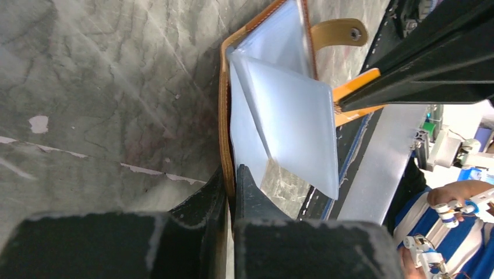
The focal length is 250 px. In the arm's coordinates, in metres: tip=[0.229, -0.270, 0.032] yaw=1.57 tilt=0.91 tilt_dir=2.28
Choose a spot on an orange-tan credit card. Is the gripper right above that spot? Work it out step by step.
Orange-tan credit card: pixel (355, 85)
Spot straight below the gripper: (210, 158)
Error right in the picture: about 0.051 m
Error up in the picture: about 0.050 m
Picture right, in the arm's axes = (cos(yaw), sin(yaw)) = (cos(1.57), sin(1.57)) = (0.001, 1.000)
Picture up, in the arm's axes = (-sin(yaw), cos(yaw)) = (-1.000, 0.001)
Move = error right * picture right + error up * picture up = 0.051 * (0.001, 1.000) + 0.050 * (-1.000, 0.001) = (-0.050, 0.051) m
Target = tip + move = (0.229, -0.270) + (-0.050, 0.051) = (0.179, -0.219) m
Length of the move = sqrt((-0.050)^2 + 0.051^2) = 0.071 m
Lined up (within 0.02 m)? 0.071 >= 0.02, so no
